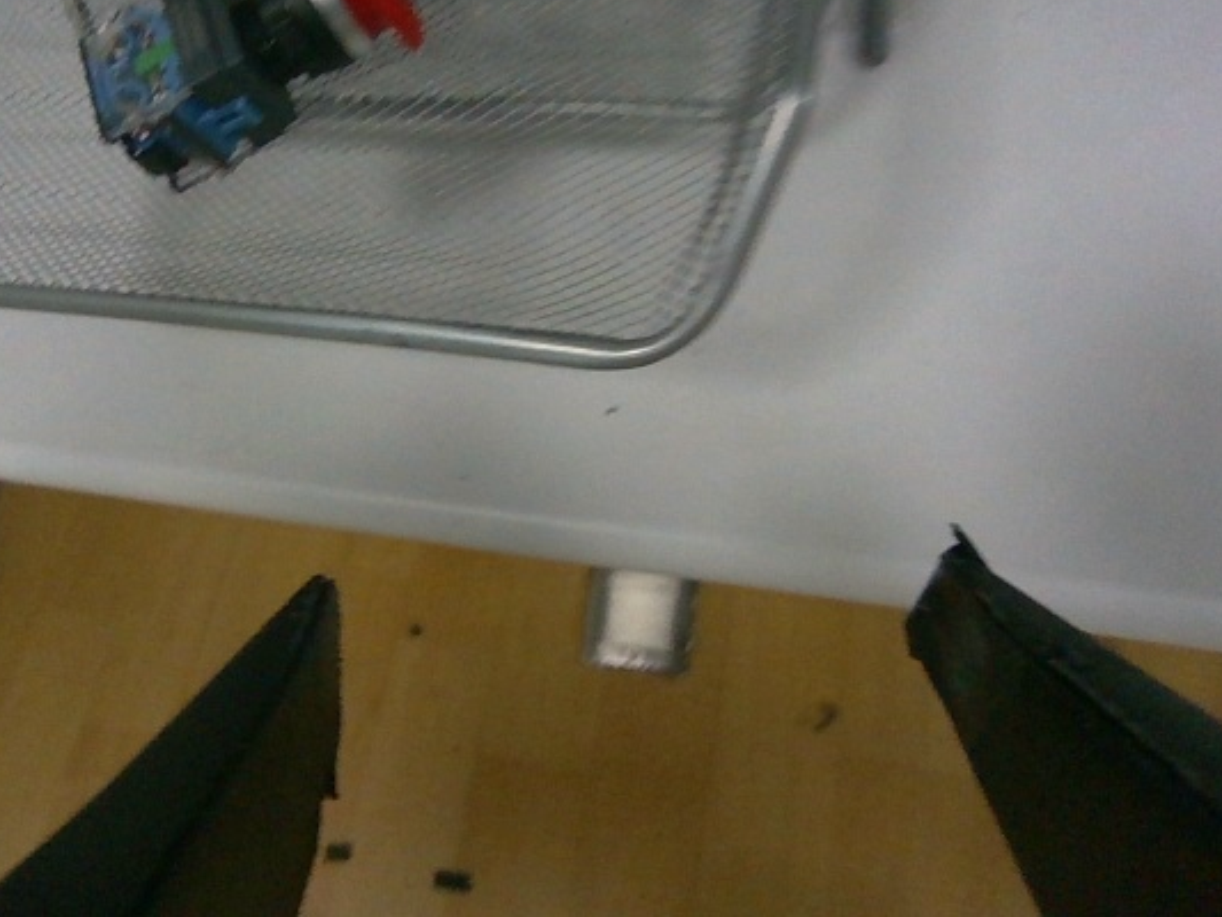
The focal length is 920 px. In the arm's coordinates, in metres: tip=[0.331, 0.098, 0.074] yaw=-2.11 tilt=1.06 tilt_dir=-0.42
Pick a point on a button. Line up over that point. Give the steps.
Button: pixel (232, 35)
Going straight down, the gripper lands at: (722, 865)
Gap right in the picture ≈ -0.086 m
Gap up in the picture ≈ 0.147 m
Picture right, in the arm's axes = (cos(yaw), sin(yaw)) = (cos(-2.11), sin(-2.11)) = (-0.513, -0.858)
Picture up, in the arm's axes = (-sin(yaw), cos(yaw)) = (0.858, -0.513)
Move = gap right × picture right + gap up × picture up = -0.086 × (-0.513, -0.858) + 0.147 × (0.858, -0.513) = (0.170, -0.002) m
New position = tip + move = (0.331, 0.098) + (0.170, -0.002) = (0.501, 0.096) m
Distance to move = √(0.170² + (-0.002)²) = 0.170 m
Lined up already (within 0.02 m)? 0.170 ≥ 0.02, so no
